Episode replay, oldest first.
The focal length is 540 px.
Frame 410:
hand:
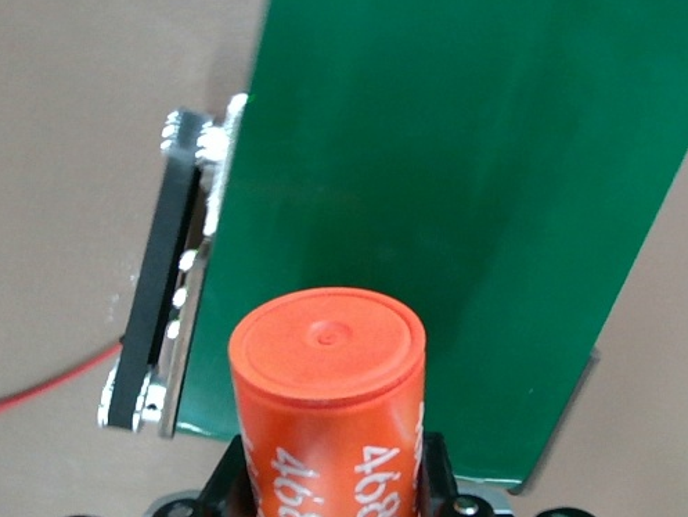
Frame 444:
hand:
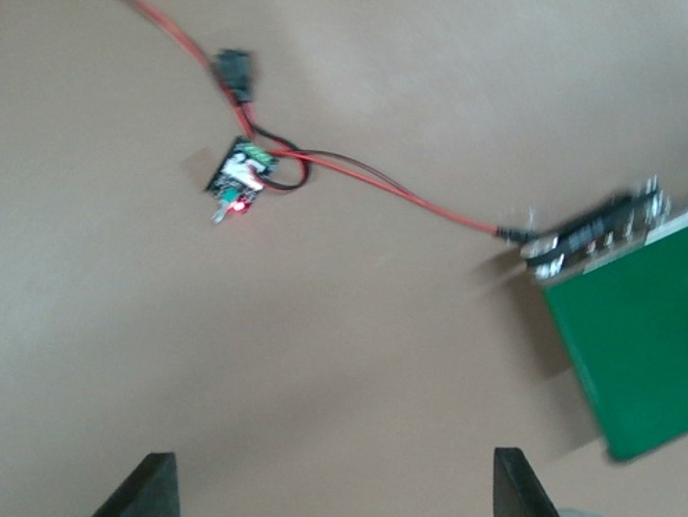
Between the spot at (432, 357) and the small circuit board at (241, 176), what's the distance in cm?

approximately 21.0 cm

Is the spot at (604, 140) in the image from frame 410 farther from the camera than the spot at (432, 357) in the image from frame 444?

no

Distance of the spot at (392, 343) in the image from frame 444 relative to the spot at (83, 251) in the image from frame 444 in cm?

approximately 25.2 cm

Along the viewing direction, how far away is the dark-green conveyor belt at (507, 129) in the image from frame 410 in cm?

approximately 17.3 cm

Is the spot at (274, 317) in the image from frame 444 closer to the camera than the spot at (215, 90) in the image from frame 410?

no

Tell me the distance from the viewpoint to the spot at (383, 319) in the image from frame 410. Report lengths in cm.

approximately 13.1 cm

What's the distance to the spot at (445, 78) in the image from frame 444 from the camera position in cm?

approximately 41.1 cm

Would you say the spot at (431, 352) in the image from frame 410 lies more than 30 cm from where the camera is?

no

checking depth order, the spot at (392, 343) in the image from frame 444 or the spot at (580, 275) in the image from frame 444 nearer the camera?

the spot at (580, 275) in the image from frame 444

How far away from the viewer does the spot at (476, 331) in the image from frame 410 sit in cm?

approximately 19.9 cm

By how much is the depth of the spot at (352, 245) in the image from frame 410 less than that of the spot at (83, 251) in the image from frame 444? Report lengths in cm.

23.8 cm

